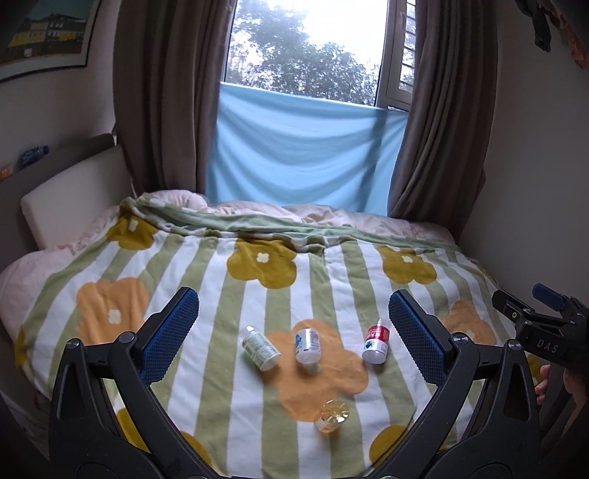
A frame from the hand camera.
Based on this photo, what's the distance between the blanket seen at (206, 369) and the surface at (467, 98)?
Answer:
172.7 cm.
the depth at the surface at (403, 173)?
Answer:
120.7 cm.
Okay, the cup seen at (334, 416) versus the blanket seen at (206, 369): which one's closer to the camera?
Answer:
The cup.
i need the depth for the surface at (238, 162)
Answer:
122.3 cm.
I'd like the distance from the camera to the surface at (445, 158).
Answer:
110.0 cm.
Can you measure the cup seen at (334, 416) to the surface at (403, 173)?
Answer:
125.1 cm.
